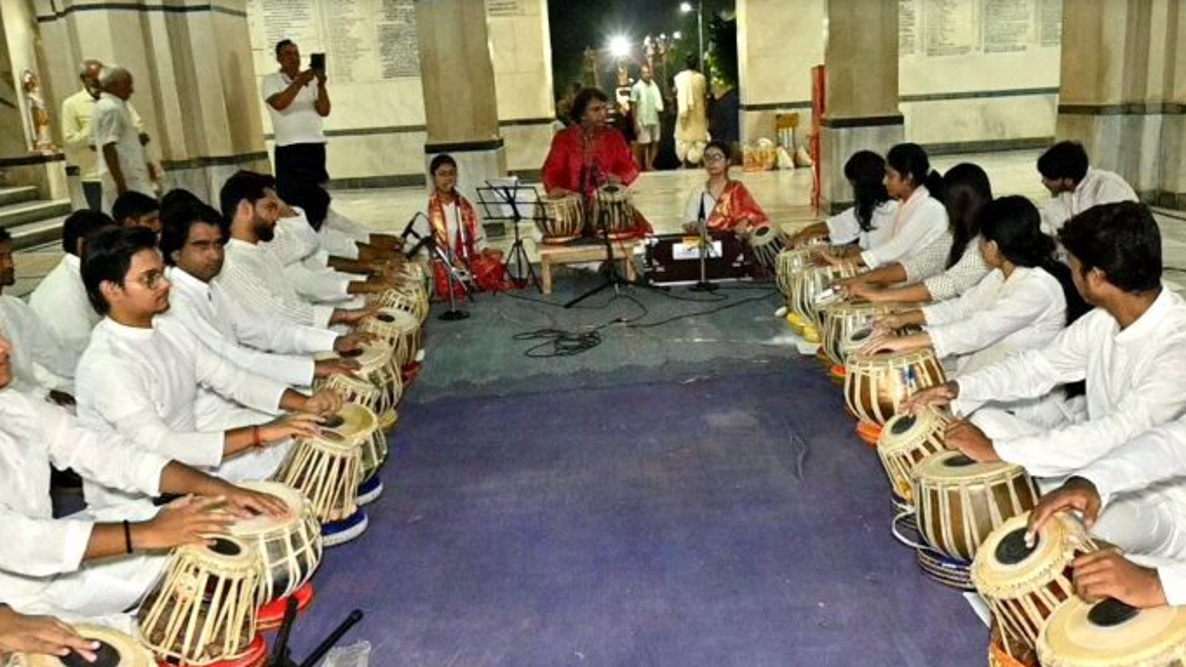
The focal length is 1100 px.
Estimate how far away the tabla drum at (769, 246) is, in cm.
732.8
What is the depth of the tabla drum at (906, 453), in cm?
327.0
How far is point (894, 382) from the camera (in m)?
3.967
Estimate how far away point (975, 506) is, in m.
2.873
